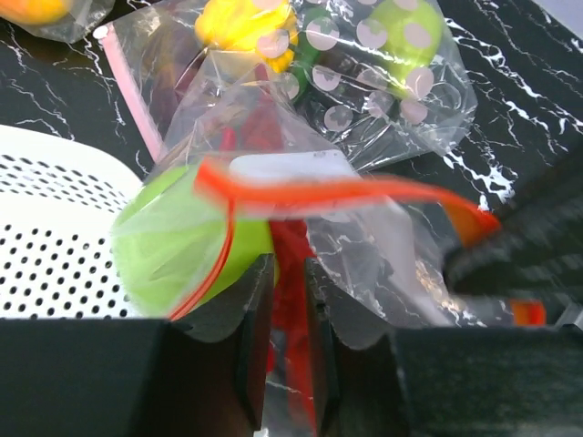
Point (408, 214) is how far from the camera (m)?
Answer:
Roughly 0.34m from the viewpoint.
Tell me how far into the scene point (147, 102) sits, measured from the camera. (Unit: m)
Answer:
Estimated at 0.32m.
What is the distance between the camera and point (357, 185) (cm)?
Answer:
I'd say 9cm.
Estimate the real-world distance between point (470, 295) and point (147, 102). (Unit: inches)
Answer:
12in or so.
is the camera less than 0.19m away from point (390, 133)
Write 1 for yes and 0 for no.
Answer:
0
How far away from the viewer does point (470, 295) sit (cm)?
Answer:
Around 10cm.
